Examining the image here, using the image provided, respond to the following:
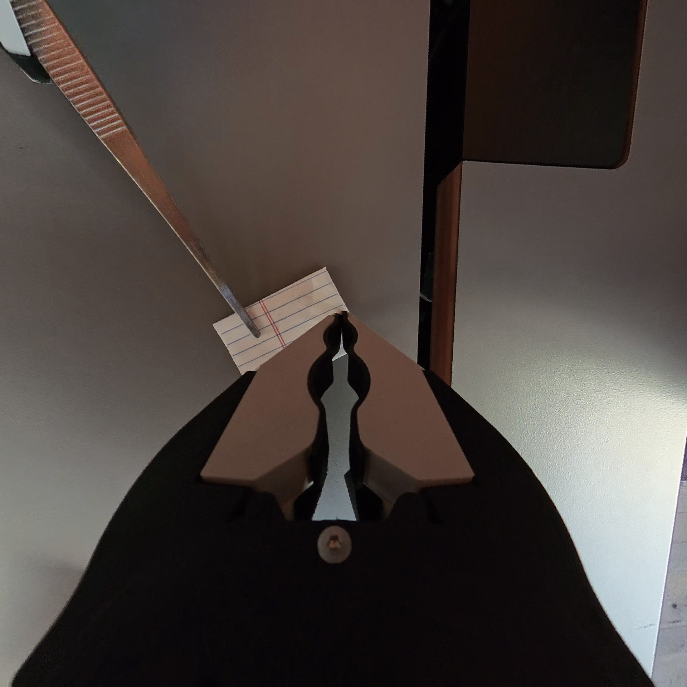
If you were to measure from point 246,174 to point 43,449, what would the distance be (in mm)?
175

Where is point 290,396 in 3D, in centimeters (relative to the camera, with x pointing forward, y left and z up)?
(8.6, 1.6, -1.6)

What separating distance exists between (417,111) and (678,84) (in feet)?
0.485

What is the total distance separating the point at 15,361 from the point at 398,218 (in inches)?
8.08

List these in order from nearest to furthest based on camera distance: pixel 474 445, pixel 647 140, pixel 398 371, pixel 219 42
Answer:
pixel 474 445 < pixel 398 371 < pixel 219 42 < pixel 647 140

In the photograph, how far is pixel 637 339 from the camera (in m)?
0.174

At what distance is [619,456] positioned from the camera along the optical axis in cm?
18.2

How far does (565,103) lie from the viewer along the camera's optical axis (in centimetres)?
15.4

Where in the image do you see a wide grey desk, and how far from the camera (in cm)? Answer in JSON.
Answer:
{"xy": [149, 409], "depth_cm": 15.1}

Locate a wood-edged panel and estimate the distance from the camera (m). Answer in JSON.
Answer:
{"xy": [550, 82], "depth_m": 0.152}

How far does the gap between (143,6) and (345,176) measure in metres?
0.115

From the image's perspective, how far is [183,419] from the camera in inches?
6.05

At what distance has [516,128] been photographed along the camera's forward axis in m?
0.153

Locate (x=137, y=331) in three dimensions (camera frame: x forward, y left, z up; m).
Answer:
(0.147, 0.104, 0.006)

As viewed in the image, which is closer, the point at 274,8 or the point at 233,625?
the point at 233,625

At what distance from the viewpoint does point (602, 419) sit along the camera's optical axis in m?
0.178

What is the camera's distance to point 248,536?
51 millimetres

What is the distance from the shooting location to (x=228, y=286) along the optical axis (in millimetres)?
140
